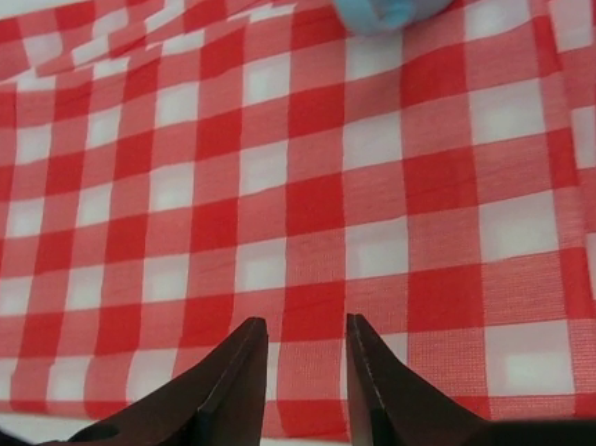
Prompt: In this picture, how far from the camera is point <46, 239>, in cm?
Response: 37.2 centimetres

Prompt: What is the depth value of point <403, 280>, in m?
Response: 0.246 metres

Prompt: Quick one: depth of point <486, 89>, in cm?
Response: 25.3 centimetres

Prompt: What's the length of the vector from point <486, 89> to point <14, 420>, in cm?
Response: 35.1 centimetres

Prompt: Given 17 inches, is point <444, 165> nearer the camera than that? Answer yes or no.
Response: yes

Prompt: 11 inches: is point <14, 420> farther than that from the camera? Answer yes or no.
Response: yes

